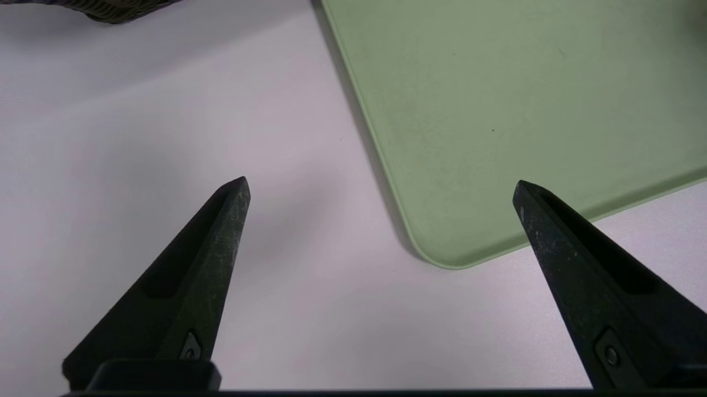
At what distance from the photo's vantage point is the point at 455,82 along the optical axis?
26.8 centimetres

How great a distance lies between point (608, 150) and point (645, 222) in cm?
6.0

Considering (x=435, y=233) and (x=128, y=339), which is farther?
(x=435, y=233)

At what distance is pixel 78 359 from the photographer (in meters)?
0.061

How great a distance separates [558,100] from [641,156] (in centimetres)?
7.5

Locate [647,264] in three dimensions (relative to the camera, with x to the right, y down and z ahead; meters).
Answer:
(0.218, 0.047, 0.260)

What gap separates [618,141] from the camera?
0.865 feet

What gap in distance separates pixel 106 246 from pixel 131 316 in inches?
9.65

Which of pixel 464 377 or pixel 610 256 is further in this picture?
pixel 464 377

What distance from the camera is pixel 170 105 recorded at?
27.4 cm

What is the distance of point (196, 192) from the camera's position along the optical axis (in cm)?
26.9

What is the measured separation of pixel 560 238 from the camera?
95mm

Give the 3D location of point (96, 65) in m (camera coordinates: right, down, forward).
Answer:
(-0.201, -0.106, 0.276)

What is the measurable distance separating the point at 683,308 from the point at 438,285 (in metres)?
0.196

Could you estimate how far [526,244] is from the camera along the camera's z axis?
256mm

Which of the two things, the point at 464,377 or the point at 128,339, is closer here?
the point at 128,339

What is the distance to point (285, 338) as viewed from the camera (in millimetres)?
262

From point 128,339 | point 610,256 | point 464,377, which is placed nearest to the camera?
point 128,339

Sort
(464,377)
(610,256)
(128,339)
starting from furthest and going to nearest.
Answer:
(464,377)
(610,256)
(128,339)

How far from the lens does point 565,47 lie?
268 millimetres

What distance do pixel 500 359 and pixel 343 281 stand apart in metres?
0.128

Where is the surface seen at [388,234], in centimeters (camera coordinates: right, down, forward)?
(2.6, 2.5, 26.5)

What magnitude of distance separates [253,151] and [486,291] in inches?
7.97
